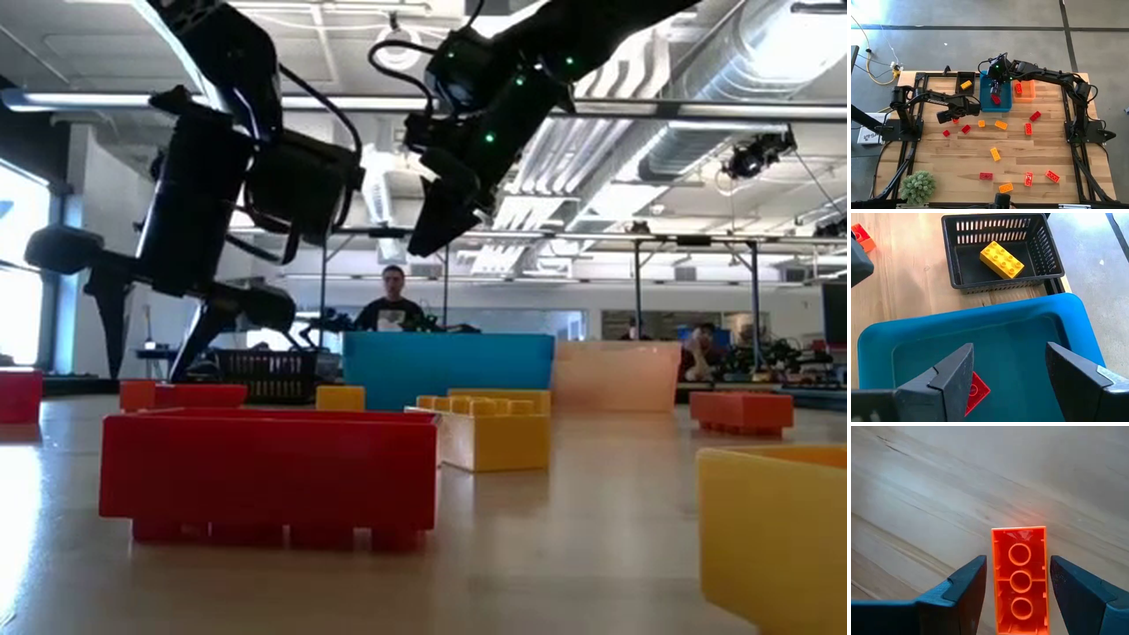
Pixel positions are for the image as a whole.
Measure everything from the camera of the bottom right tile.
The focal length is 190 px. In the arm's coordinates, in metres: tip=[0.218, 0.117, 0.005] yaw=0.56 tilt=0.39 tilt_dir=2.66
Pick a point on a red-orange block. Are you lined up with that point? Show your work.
Red-orange block: pixel (1019, 580)
Where the gripper would land: (1022, 564)
Error right in the image ≈ -0.002 m
Error up in the image ≈ -0.011 m
Image right, in the arm's axes = (cos(yaw), sin(yaw)) = (cos(0.56), sin(0.56)) = (0.847, 0.531)
Image up, in the arm's axes = (-sin(yaw), cos(yaw)) = (-0.531, 0.847)
Move = error right × image right + error up × image up = -0.002 × (0.847, 0.531) + (-0.011) × (-0.531, 0.847) = (0.004, -0.010) m
Goal = tip + move = (0.218, 0.117) + (0.004, -0.010) = (0.222, 0.107) m
Length of the move = √(0.004² + (-0.010)²) = 0.011 m
Lined up (within 0.02 m)? 0.011 < 0.02, so yes
